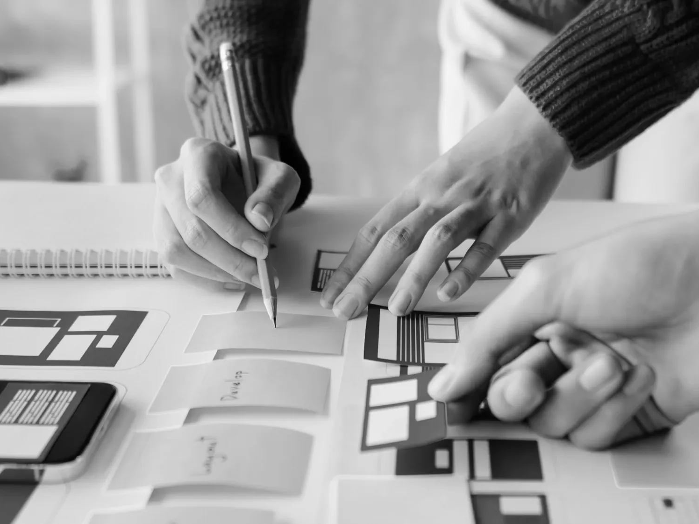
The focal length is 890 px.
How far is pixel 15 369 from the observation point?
664 mm

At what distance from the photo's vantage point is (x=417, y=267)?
768 millimetres

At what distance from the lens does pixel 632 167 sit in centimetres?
122

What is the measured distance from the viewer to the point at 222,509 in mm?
488

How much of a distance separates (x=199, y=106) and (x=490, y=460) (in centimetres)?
72

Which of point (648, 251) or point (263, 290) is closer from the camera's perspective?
point (648, 251)

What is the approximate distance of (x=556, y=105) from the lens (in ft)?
2.77

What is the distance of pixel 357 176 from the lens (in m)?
2.48

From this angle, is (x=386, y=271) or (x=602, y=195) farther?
(x=602, y=195)

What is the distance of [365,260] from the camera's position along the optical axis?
2.70 feet

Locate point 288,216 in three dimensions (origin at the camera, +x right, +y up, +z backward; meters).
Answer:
(-0.07, 0.05, -1.04)

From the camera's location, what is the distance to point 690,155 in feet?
3.78

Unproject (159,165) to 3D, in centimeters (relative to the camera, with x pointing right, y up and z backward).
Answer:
(-52, 26, -244)

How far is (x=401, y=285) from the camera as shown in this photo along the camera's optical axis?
756mm

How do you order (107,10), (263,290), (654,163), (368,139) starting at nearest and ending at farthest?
(263,290) → (654,163) → (107,10) → (368,139)

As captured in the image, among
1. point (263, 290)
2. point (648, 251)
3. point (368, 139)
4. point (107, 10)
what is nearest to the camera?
point (648, 251)

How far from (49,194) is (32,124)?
1.60 metres

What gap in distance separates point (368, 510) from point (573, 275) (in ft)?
0.63

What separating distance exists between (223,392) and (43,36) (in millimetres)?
2113

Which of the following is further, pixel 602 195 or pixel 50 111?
pixel 50 111

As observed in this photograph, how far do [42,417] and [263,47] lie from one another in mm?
610

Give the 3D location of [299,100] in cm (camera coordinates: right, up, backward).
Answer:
(-13, 43, -239)

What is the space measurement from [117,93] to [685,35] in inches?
70.1
